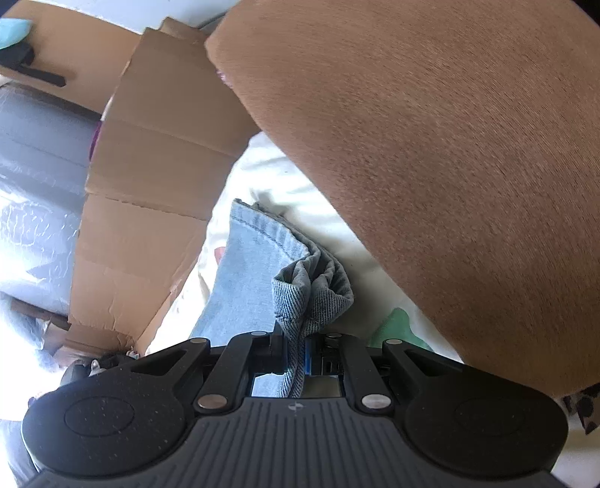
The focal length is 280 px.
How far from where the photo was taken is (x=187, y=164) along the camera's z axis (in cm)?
27.0

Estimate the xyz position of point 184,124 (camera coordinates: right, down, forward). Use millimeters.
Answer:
(-110, -123, 229)

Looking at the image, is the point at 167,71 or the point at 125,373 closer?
the point at 125,373

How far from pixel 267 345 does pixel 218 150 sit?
230mm

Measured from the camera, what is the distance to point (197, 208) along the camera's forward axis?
32.8 centimetres

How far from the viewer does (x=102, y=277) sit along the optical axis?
0.40m

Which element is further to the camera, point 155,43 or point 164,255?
point 164,255

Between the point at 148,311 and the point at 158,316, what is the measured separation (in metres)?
0.03

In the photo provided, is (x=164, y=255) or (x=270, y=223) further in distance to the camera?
(x=164, y=255)

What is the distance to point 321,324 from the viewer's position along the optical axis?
12.4cm

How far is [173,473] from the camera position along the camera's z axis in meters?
0.03

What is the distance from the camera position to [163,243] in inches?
14.44

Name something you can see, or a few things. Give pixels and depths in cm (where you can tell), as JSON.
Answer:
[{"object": "hem", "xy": [262, 225], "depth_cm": 17.7}, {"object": "box", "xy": [149, 210], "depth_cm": 31.4}, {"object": "white sheet", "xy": [300, 180]}]

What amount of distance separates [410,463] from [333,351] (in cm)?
6.1

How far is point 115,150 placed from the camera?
227mm

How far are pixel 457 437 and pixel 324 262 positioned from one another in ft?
0.38

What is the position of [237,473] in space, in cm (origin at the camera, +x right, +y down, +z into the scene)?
(-1.1, 3.8, 3.6)

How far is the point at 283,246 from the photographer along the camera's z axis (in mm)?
163
